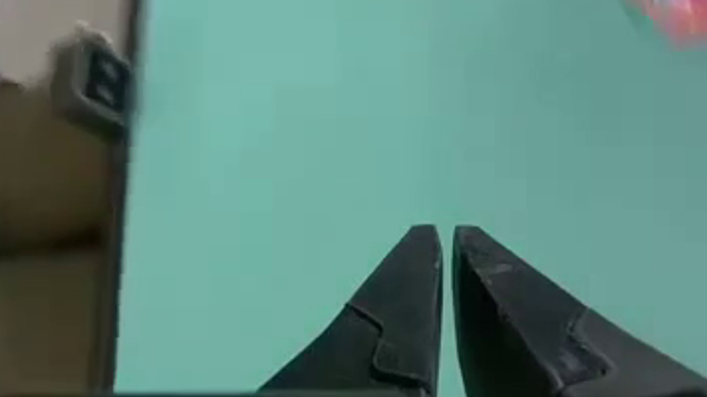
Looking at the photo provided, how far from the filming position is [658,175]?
0.300 m

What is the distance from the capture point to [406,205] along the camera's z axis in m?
0.345

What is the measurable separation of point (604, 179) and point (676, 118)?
0.151ft

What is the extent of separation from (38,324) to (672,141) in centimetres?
49.3

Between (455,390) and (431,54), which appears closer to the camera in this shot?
(455,390)

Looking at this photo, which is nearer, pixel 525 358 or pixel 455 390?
pixel 525 358

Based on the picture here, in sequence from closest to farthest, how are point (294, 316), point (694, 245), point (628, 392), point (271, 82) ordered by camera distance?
point (628, 392) → point (694, 245) → point (294, 316) → point (271, 82)

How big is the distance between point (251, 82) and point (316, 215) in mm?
103

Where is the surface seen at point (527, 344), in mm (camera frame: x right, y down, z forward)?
(18, 15, 66)

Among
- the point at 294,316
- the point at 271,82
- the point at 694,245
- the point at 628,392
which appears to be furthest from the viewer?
the point at 271,82

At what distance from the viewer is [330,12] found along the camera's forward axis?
1.316 ft

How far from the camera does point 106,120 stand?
0.406 meters

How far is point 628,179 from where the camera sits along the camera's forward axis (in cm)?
30.5

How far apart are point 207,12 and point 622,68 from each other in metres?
0.272

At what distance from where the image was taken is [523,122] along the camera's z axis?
0.333 m

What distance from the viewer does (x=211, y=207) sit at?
39.2 centimetres

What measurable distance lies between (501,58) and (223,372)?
0.744ft

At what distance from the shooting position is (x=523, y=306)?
2.95 inches

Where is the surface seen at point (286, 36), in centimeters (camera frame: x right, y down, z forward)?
(-4.2, -10.3, 40.9)

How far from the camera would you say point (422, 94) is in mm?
361

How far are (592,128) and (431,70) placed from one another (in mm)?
96

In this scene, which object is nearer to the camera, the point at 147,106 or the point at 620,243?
the point at 620,243

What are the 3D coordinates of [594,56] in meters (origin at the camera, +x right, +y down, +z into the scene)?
(0.127, -0.075, 0.328)
